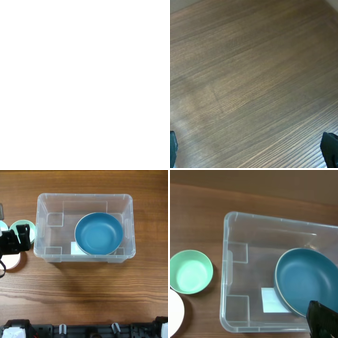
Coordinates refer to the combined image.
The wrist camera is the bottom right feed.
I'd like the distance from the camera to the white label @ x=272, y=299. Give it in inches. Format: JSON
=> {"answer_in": 18}
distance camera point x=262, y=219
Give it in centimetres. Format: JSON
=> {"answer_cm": 40}
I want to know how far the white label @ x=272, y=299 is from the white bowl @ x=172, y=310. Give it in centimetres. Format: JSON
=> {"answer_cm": 28}
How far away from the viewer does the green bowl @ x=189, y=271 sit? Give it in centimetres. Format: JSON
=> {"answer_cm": 42}
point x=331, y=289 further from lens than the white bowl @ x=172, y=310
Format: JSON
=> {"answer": true}
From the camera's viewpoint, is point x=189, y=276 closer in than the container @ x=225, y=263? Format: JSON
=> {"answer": false}
